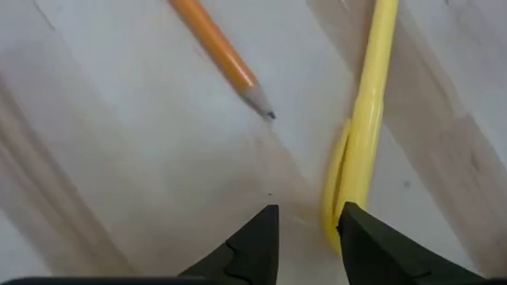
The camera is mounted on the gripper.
Scanning the photo from its left edge to its right, does the centre come after or before the yellow marker at pixel (354, 153)?
Answer: Before
In standard pixel coordinates, does the orange pencil at pixel (217, 45) have a smaller x-coordinate than the yellow marker at pixel (354, 153)?
Answer: Yes
